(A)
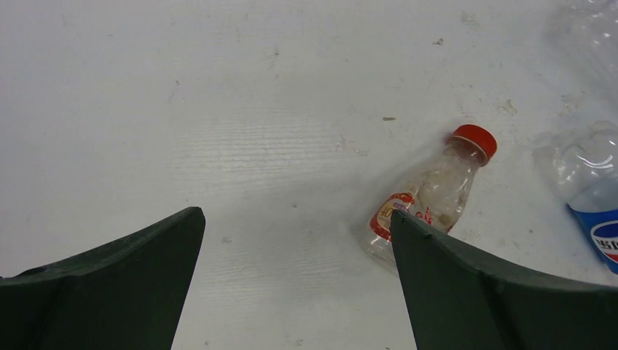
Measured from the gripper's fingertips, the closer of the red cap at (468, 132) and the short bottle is the short bottle.
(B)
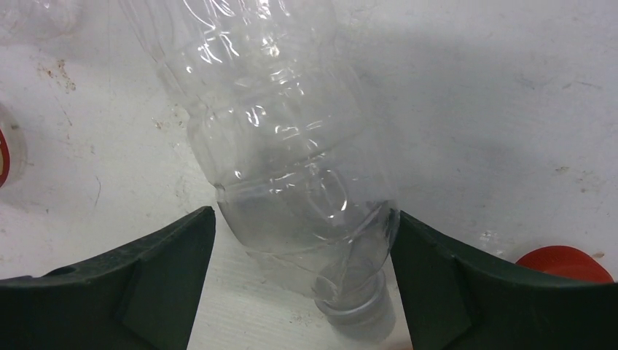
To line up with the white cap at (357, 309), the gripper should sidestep right.
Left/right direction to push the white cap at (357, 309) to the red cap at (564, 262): right.
